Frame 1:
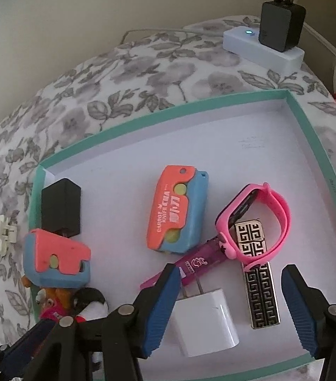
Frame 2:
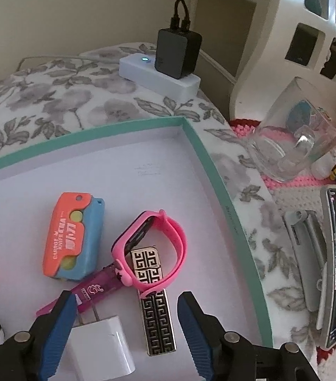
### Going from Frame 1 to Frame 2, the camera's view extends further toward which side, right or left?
right

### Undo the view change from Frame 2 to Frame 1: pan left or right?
right

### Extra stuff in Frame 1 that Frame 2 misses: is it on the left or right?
left

